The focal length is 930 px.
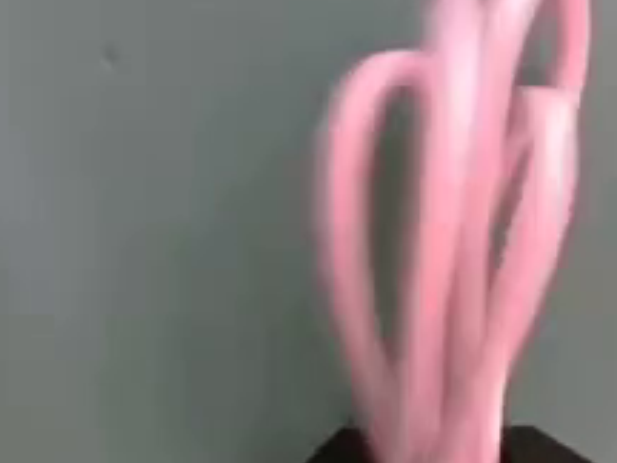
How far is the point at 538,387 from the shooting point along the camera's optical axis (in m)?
0.106

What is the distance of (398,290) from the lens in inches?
3.98

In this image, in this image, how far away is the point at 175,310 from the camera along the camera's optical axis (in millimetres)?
101

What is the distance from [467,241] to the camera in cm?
9.1

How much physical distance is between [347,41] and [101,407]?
0.153 feet

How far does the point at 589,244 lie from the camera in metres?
0.104

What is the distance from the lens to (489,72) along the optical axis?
92 millimetres

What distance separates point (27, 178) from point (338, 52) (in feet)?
0.113

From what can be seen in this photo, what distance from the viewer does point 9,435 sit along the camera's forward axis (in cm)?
10.0

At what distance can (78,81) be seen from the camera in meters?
0.097

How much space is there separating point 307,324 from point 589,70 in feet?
0.136

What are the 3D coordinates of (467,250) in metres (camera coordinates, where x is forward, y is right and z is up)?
(0.092, 0.016, -0.002)

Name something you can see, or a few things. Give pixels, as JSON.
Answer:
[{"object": "white coiled USB-C cable", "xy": [452, 241]}]

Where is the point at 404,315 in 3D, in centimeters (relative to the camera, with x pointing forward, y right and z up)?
(9.5, 1.0, -0.9)

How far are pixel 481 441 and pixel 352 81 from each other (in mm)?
39
